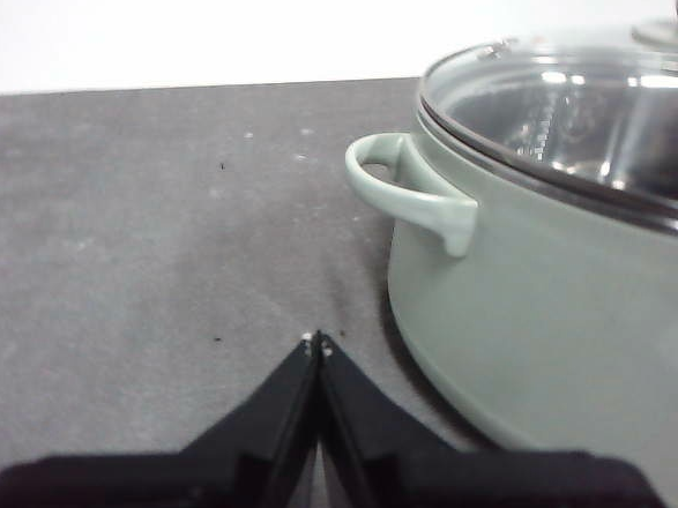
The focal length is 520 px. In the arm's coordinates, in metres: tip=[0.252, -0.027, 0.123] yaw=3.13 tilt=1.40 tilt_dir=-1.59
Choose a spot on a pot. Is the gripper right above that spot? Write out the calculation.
Pot: pixel (538, 305)
Where the gripper would land: below the picture
Offset right in the picture ~ 0.077 m
Offset up in the picture ~ 0.046 m
Picture right, in the arm's axes = (cos(yaw), sin(yaw)) = (cos(3.13), sin(3.13)) = (-1.000, 0.012)
Picture up, in the arm's axes = (-sin(yaw), cos(yaw)) = (-0.012, -1.000)
Move = offset right * picture right + offset up * picture up = 0.077 * (-1.000, 0.012) + 0.046 * (-0.012, -1.000) = (-0.078, -0.045) m
New position = tip + move = (0.252, -0.027) + (-0.078, -0.045) = (0.174, -0.072) m
Length of the move = sqrt((-0.078)**2 + (-0.045)**2) = 0.090 m
Lined up (within 0.02 m)? 0.090 >= 0.02, so no
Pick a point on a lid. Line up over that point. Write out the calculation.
Lid: pixel (563, 95)
Where the gripper would land: below the picture
Offset right in the picture ~ 0.150 m
Offset up in the picture ~ 0.223 m
Picture right, in the arm's axes = (cos(yaw), sin(yaw)) = (cos(3.13), sin(3.13)) = (-1.000, 0.012)
Picture up, in the arm's axes = (-sin(yaw), cos(yaw)) = (-0.012, -1.000)
Move = offset right * picture right + offset up * picture up = 0.150 * (-1.000, 0.012) + 0.223 * (-0.012, -1.000) = (-0.153, -0.221) m
New position = tip + move = (0.252, -0.027) + (-0.153, -0.221) = (0.099, -0.248) m
Length of the move = sqrt((-0.153)**2 + (-0.221)**2) = 0.269 m
Lined up before moving (within 0.02 m)? 0.269 >= 0.02, so no
